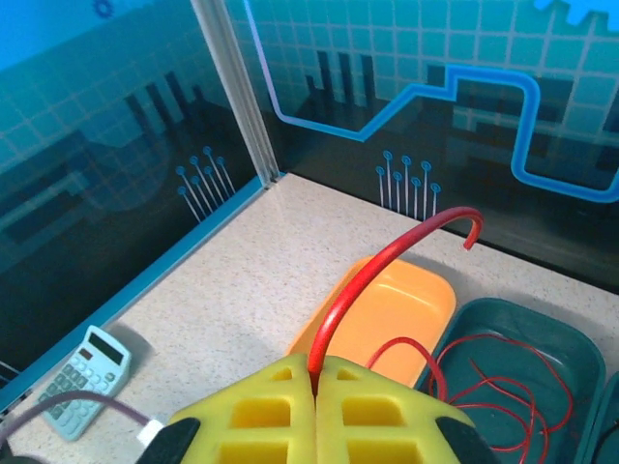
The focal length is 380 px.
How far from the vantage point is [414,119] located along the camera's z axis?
579 millimetres

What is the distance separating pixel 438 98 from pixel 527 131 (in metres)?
0.126

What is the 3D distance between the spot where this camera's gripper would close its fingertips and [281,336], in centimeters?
52.3

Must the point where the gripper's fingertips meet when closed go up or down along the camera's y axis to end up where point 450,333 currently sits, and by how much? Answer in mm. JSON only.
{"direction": "down", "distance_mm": 89}

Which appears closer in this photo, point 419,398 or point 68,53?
point 419,398

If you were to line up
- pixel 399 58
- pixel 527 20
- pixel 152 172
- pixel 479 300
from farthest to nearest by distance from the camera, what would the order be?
pixel 152 172 > pixel 399 58 > pixel 479 300 > pixel 527 20

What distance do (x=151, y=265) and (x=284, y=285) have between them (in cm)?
31.5

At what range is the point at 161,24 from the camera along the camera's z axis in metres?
0.640

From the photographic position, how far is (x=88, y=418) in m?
0.553

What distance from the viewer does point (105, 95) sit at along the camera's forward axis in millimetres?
612

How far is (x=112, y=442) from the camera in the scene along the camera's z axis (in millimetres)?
535

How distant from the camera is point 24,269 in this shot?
0.612m

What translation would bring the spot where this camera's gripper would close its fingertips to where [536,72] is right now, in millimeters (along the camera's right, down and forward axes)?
(257, -223, 337)

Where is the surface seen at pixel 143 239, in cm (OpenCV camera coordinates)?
(-33.8, 0.7, 76.2)

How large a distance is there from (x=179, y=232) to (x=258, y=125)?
29.5cm

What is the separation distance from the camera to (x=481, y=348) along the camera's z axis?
51.6cm

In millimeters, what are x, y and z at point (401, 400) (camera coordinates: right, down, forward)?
(17, 30, 69)

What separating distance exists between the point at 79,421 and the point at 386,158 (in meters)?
0.639

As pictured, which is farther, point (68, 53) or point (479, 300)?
point (68, 53)

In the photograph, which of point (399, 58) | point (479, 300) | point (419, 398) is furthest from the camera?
point (399, 58)

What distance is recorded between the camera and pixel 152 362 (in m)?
0.614

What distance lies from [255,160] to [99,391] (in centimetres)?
56.4

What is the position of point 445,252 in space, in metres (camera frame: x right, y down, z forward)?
(0.230, 0.029, 0.646)

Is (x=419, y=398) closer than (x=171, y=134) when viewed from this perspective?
Yes

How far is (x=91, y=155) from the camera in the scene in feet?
2.059

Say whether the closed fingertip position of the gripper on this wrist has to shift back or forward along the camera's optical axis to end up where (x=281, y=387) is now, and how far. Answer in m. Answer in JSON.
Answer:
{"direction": "back", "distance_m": 0.019}

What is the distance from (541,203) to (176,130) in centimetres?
63.8
